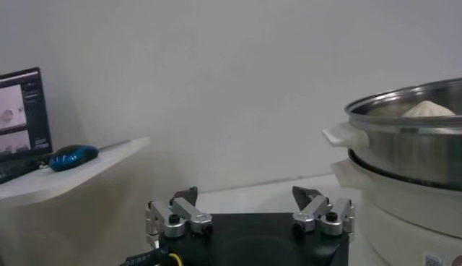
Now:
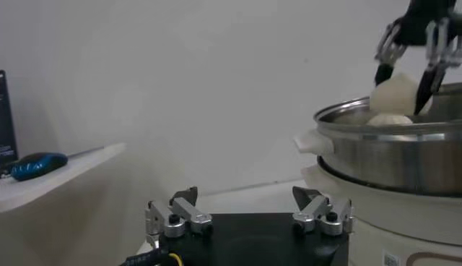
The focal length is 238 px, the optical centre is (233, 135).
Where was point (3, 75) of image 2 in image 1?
[38, 72]
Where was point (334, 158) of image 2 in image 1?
[369, 152]
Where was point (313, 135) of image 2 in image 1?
[345, 128]
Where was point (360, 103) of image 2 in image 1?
[396, 94]
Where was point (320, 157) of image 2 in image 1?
[351, 151]
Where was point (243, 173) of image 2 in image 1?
[266, 167]
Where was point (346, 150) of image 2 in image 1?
[382, 144]
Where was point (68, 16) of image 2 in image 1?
[96, 14]
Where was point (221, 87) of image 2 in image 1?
[245, 81]
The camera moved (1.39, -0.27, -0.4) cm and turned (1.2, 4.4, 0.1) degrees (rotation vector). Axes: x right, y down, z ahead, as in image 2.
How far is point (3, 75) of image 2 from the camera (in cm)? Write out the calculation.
Match in image 1: (38, 72)
Lens distortion: small
Without the rotation = (38, 72) rotated by (-1.2, -4.4, -0.1) degrees = (6, 73)
Shift in x = 6 − 3 = 3 px, too small to triangulate
Depth by eye ≈ 62.5 cm
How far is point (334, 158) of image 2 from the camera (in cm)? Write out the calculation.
Match in image 1: (369, 152)
Lens distortion: small
Without the rotation = (369, 152) rotated by (-1.2, -4.4, -0.1) degrees = (346, 156)
Shift in x = 346 − 334 = 12 px
Pixels from centre = 346 − 233 = 113 px
Depth = (focal length × move right − pixels from centre × move ahead) ÷ shift = (238 × 1.39 − 113 × (-0.4)) ÷ 12 = (330.82 − (-45.2)) ÷ 12 = 376.02 ÷ 12 = 31.3 cm
